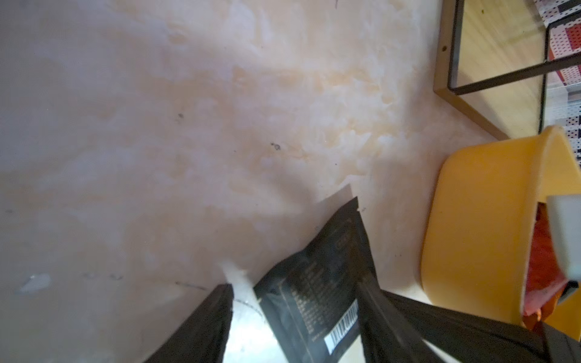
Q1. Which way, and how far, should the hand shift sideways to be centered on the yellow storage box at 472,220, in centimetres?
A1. right: 12.9 cm

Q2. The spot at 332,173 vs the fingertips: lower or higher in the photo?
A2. higher

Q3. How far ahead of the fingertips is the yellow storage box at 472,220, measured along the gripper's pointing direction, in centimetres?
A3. 5.5 cm

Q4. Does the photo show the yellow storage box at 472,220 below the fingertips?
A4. no

